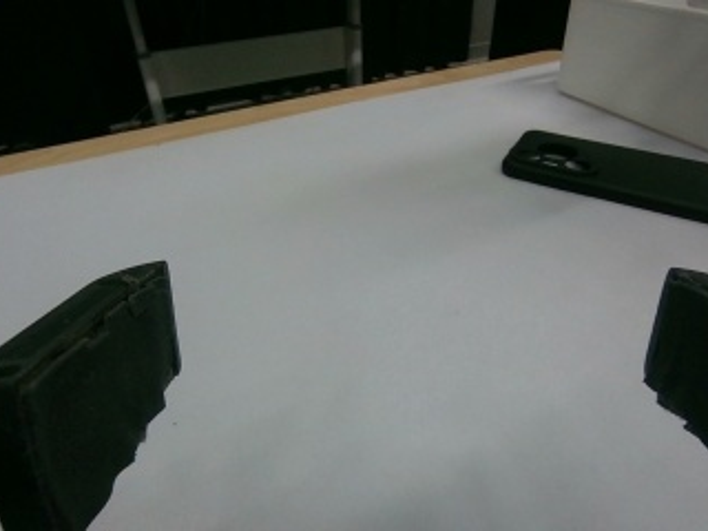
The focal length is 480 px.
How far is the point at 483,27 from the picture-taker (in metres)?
2.474

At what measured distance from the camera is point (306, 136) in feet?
1.341

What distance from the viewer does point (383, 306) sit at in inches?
9.42

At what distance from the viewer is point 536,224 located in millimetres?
294

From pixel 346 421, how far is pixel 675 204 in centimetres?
25.5

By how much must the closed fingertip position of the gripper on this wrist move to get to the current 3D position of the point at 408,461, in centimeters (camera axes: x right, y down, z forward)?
(0.7, 6.4, 6.1)

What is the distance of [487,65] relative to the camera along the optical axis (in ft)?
2.074

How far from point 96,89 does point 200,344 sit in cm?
153.1

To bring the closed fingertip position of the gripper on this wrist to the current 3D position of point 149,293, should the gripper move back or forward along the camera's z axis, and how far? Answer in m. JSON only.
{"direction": "back", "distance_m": 0.033}

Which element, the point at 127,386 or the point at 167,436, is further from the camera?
the point at 167,436

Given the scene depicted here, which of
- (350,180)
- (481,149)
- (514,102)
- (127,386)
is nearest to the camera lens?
(127,386)

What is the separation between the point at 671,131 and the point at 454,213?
23.2 centimetres

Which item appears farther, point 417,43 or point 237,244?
point 417,43

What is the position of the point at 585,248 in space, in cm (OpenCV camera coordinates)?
(13.4, -1.0, 27.4)

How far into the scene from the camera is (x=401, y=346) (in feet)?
0.714

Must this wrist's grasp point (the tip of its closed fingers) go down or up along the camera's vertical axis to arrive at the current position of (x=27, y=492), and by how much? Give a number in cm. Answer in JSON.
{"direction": "down", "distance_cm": 2.0}

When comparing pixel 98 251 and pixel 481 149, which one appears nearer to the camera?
pixel 98 251

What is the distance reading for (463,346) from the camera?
0.217m

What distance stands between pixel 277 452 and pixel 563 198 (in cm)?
24.9

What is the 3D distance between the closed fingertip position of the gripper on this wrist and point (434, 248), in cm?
16.8

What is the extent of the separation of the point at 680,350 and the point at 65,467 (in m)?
0.095

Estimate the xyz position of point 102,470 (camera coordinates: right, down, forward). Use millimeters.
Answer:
(-35, 29, 68)

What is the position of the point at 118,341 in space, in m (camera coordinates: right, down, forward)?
(-0.035, 0.011, 0.072)

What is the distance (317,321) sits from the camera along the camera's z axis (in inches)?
9.12

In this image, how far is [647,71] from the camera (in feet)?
1.289

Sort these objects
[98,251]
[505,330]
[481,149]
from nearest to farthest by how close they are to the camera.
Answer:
[505,330], [98,251], [481,149]

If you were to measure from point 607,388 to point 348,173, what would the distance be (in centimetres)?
22.5
